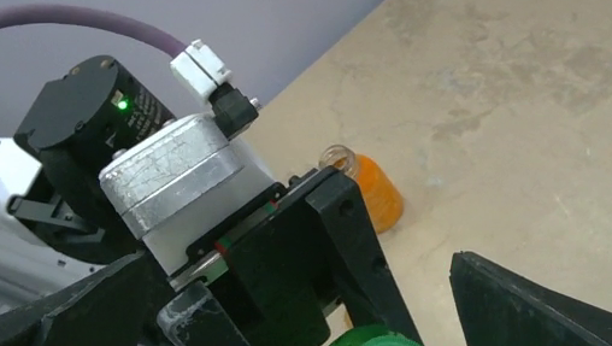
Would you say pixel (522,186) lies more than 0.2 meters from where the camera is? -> yes
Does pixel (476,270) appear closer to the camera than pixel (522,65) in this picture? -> yes
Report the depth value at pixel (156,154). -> About 0.172 meters.
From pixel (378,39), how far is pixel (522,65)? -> I'd say 0.233 meters.
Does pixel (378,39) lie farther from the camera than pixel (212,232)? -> yes
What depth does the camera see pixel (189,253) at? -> I'd estimate 0.215 meters.
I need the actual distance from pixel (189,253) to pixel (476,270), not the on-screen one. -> Estimated: 0.126 meters.
